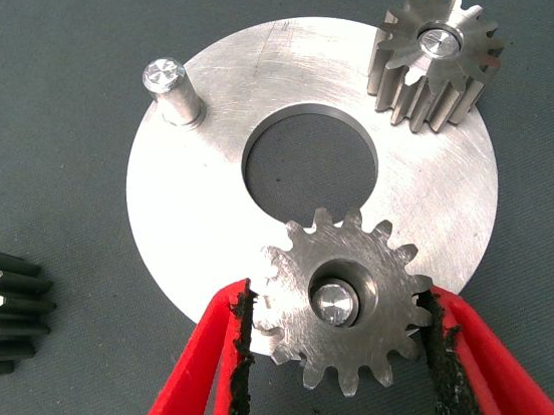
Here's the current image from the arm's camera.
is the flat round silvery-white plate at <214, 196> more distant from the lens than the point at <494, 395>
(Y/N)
Y.
